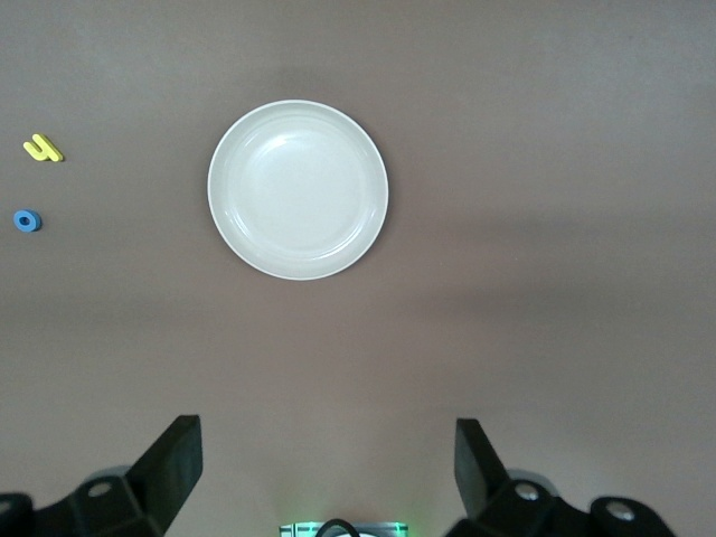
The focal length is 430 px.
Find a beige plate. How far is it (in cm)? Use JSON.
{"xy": [299, 188], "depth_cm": 49.6}
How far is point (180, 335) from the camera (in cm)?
55.6
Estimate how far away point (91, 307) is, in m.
0.541
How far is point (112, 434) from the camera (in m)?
0.602
